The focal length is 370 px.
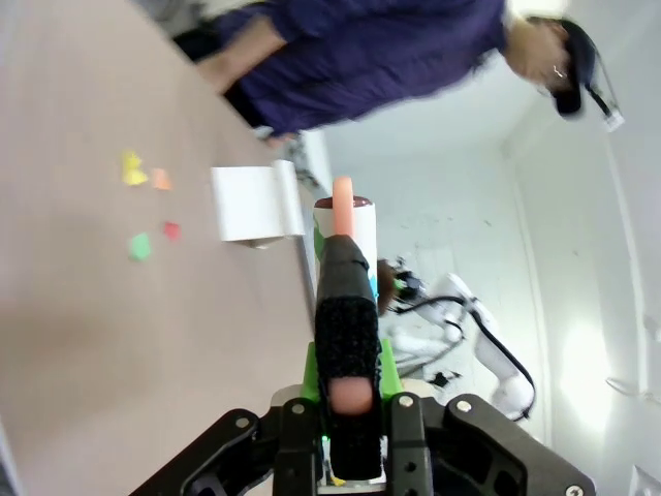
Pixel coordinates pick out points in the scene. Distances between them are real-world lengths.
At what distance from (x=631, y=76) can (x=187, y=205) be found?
239.8cm

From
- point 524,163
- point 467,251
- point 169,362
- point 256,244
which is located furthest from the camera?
point 467,251

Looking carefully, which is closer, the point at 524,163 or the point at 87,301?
the point at 87,301

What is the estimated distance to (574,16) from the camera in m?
1.759

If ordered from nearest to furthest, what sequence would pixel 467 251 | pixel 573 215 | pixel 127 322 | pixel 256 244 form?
pixel 127 322
pixel 256 244
pixel 573 215
pixel 467 251

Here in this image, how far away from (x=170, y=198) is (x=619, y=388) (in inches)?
116.91

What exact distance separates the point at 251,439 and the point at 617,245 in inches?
109.06

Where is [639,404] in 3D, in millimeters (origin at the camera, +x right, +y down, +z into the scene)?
(2049, 929, 1819)

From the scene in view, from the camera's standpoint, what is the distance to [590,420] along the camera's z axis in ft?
8.339

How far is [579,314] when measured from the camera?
273.2cm

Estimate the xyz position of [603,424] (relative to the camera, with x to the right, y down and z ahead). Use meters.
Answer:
(2.161, 1.273, 2.308)

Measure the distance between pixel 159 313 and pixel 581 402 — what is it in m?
3.549

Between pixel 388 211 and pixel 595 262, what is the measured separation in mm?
2441

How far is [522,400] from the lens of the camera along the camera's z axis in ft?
3.334

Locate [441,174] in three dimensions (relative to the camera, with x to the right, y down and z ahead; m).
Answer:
(1.209, -1.094, 4.159)

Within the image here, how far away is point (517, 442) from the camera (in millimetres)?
82

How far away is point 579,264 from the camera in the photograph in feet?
8.672

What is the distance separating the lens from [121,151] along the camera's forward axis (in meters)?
0.278

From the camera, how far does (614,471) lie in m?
2.039

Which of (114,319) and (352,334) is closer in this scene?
(352,334)

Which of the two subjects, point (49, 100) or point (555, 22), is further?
point (555, 22)

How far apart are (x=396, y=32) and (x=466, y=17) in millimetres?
153

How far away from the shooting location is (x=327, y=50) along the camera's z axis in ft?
2.168
